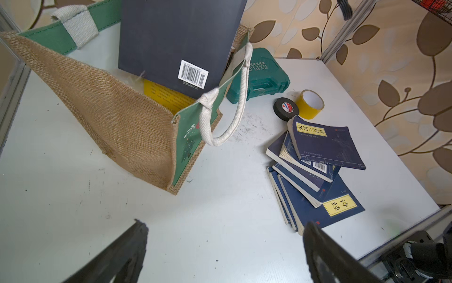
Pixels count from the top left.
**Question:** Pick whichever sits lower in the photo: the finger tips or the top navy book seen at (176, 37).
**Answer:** the finger tips

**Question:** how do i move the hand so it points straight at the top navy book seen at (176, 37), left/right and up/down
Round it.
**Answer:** 3 inches left, then 4 inches up

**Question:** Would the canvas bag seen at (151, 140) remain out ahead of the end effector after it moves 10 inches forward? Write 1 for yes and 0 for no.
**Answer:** 0

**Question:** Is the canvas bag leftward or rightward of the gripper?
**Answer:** left

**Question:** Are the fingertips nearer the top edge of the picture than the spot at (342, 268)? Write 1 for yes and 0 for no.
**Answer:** 1

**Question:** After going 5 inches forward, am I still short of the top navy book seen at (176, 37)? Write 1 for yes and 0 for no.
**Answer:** 1

